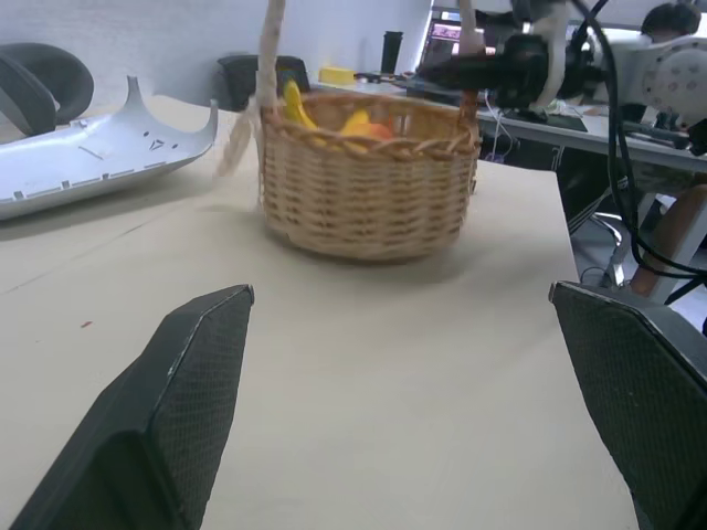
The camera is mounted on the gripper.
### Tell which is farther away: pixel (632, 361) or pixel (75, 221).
pixel (75, 221)

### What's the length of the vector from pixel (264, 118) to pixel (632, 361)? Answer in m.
0.321

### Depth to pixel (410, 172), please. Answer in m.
0.320

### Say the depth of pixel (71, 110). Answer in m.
0.601

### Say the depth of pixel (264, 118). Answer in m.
0.340

